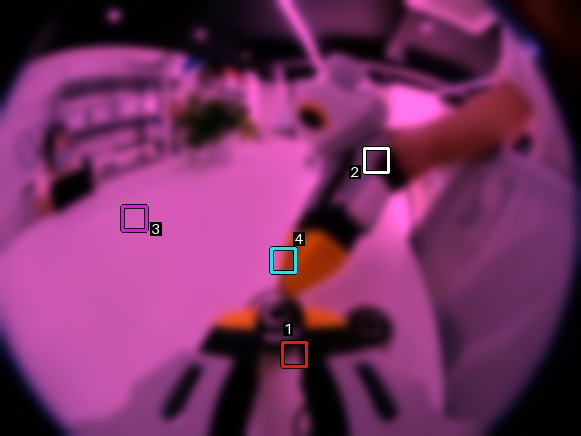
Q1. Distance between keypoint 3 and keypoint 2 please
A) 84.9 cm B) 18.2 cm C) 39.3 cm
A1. C) 39.3 cm

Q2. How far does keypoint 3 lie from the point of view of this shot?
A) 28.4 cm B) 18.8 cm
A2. A) 28.4 cm

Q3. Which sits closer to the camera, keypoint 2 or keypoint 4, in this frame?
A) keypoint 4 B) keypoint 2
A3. B) keypoint 2

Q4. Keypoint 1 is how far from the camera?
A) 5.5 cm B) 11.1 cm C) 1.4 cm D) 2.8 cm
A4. B) 11.1 cm

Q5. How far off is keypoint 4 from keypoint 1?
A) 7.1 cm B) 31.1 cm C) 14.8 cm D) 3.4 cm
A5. A) 7.1 cm

